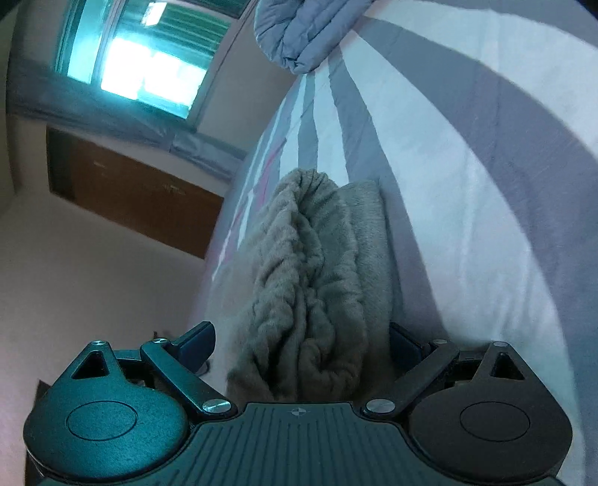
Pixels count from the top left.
Depth reading at the spot at 421,33?
a. 110 millimeters
b. 220 millimeters
=> b.
Please report the distance between the lens and the spot at 197,108.
a. 1541 millimeters
b. 576 millimeters
c. 942 millimeters
=> a.
Which is the far one, the spot at 296,261 or the spot at 200,267?
a. the spot at 296,261
b. the spot at 200,267
=> b.
Is the spot at 502,141 nearer to the point the photo was taken from than the spot at 83,235?
a. No
b. Yes
=> b.
the depth at the spot at 296,88?
a. 857 millimeters
b. 451 millimeters
c. 237 millimeters
d. 1631 millimeters
=> a.
